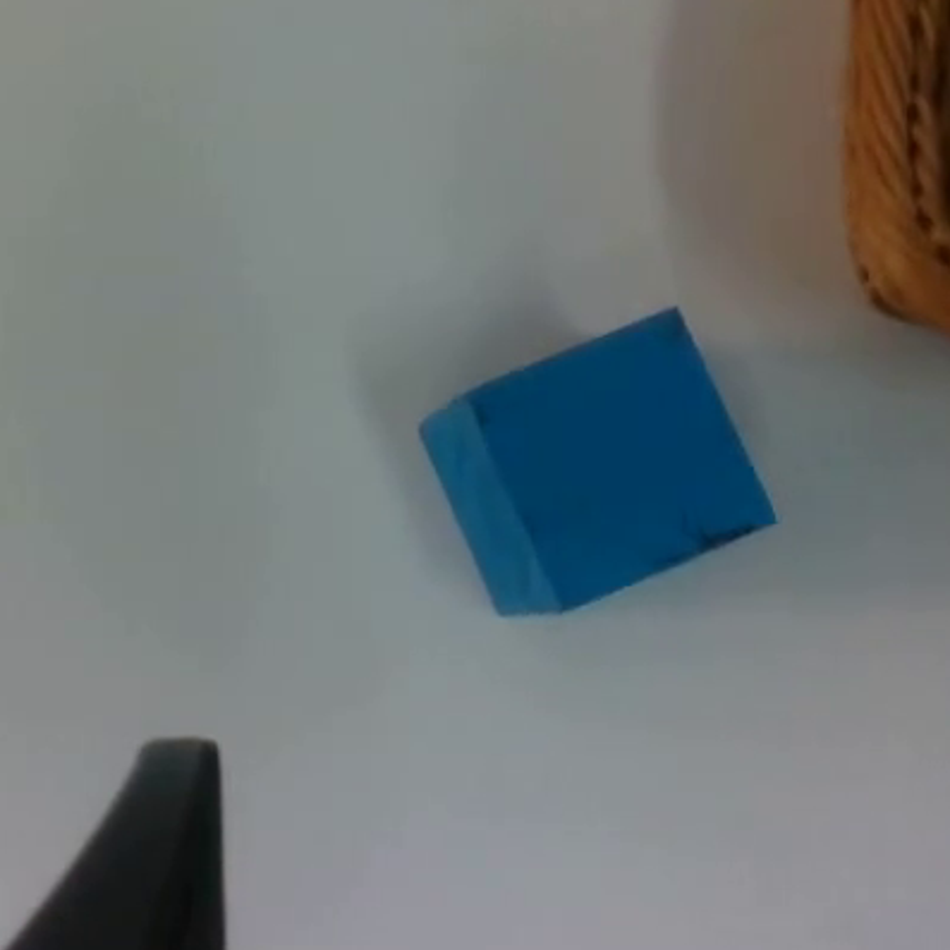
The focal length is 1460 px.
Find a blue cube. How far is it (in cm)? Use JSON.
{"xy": [594, 470], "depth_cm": 29.5}
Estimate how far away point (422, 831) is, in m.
0.327
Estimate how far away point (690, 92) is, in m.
0.364
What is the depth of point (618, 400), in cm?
29.8
